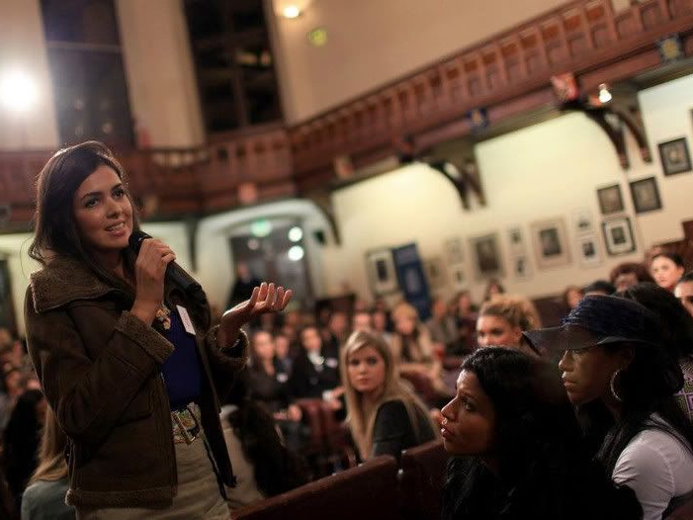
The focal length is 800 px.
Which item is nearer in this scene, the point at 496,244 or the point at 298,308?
the point at 496,244

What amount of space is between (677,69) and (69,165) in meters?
8.71

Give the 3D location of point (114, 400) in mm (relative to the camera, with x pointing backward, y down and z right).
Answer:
(-1435, 253, -417)

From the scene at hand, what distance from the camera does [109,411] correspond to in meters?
1.44

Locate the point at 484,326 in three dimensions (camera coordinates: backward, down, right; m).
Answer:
(-3.82, 0.32, 0.65)

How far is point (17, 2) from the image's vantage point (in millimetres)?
13238

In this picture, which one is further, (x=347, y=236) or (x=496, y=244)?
(x=347, y=236)

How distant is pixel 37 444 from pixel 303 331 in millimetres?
5217

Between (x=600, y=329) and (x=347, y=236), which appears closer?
(x=600, y=329)

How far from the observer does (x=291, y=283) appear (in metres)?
14.8

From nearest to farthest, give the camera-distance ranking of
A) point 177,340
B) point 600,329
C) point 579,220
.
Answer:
1. point 177,340
2. point 600,329
3. point 579,220

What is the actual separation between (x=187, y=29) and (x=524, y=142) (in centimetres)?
696

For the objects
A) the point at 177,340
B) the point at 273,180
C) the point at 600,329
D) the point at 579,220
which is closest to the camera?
the point at 177,340

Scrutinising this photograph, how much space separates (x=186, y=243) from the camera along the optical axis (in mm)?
14236

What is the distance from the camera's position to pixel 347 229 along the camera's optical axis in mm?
13926

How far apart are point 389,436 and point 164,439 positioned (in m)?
2.04

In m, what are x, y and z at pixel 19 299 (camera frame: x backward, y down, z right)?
(-12.58, 0.62, -5.16)

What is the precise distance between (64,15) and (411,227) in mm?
7206

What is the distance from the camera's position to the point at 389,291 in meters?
13.1

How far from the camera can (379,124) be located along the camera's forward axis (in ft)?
38.5

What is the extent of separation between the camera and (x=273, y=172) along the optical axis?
519 inches

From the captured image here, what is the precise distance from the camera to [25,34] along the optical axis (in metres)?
13.3

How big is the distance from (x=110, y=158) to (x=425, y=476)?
5.22 ft
